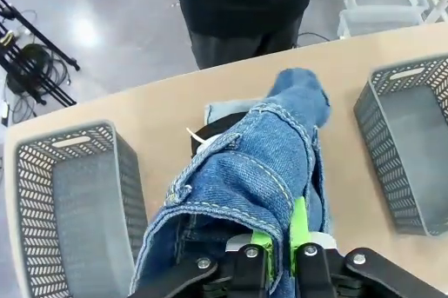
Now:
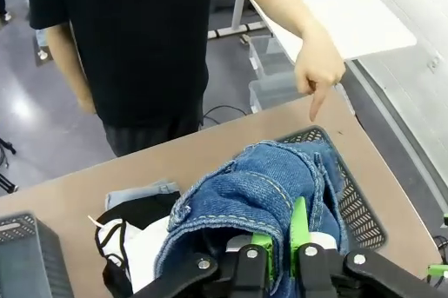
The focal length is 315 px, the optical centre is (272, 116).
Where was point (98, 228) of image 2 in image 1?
[196, 144]
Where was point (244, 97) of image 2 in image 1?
[331, 27]
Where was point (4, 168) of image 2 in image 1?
[66, 86]
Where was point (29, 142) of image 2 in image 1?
[94, 59]
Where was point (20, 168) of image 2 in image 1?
[83, 84]
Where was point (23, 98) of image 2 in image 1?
[90, 16]
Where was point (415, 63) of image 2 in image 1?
out of view
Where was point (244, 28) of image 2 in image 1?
out of view
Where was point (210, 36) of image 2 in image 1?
out of view
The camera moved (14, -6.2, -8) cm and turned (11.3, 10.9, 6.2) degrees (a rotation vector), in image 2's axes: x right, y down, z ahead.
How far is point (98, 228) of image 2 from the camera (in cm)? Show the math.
In image 1: (196, 144)
Lens distortion: too large to triangulate
Depth ≈ 52.4 cm
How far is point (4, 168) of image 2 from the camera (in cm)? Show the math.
In image 1: (66, 86)
Lens distortion: too large to triangulate
Depth ≈ 136.5 cm
